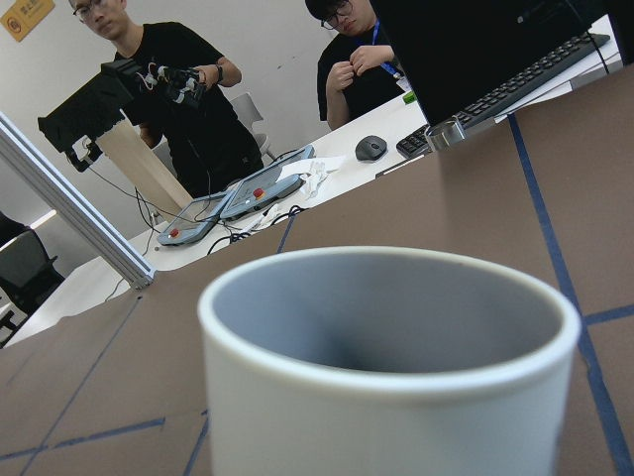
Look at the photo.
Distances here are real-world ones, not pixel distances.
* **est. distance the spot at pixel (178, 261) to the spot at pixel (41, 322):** 2.6 feet.
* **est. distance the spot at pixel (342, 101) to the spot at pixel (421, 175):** 3.4 feet.
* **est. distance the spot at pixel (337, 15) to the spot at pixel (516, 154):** 3.7 feet.
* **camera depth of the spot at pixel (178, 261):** 4.5 feet.
